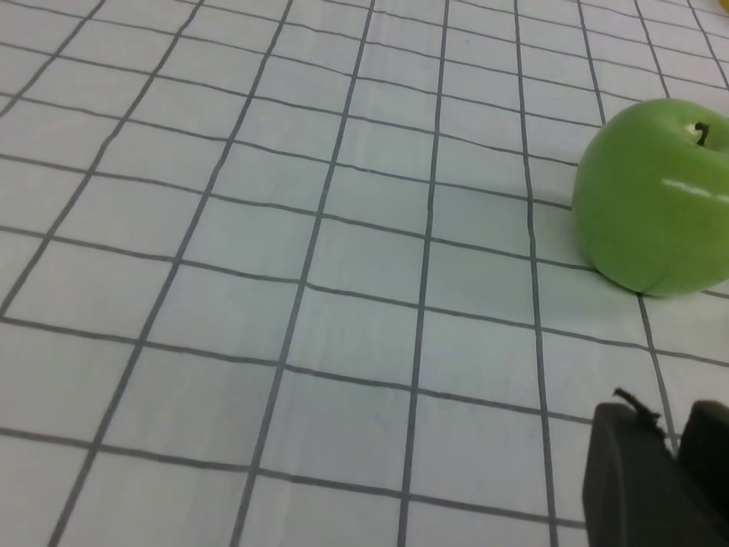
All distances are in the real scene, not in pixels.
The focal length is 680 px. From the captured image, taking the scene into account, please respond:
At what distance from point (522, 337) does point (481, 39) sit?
9.37 inches

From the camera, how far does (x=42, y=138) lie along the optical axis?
30.0 cm

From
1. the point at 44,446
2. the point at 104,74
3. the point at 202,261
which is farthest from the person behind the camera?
the point at 104,74

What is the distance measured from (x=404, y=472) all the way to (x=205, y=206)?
0.456 feet

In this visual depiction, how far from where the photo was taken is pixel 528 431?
0.24 metres

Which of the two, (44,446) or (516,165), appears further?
(516,165)

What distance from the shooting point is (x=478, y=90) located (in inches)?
15.38

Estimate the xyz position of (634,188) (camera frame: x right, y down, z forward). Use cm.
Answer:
(10.3, -3.3, 25.9)

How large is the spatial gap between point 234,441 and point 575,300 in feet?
0.50

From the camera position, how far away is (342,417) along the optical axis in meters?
0.23

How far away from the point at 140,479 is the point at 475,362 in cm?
12.2

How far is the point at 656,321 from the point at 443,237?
97mm

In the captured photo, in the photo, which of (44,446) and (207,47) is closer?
(44,446)

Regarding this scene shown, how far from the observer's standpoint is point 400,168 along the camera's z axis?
1.078 ft

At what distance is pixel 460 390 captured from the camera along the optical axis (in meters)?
0.25

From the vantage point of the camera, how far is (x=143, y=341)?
241 mm

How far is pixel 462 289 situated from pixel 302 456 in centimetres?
10.0

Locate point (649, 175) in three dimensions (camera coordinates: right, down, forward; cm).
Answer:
(10.7, -3.7, 25.5)

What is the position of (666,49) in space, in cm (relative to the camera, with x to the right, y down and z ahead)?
(20.9, -15.5, 47.0)

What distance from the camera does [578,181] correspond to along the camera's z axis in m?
0.29

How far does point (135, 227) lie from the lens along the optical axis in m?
0.28

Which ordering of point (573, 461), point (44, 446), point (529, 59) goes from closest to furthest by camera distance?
point (44, 446), point (573, 461), point (529, 59)

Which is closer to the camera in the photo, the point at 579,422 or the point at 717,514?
the point at 717,514
